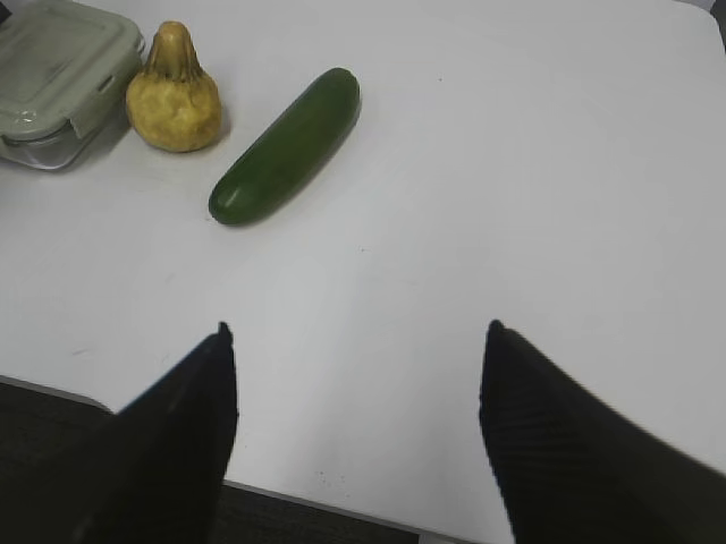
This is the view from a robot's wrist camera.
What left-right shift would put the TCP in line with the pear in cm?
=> left 12.6
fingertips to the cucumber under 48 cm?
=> Yes
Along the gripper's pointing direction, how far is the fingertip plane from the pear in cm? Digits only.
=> 31.3
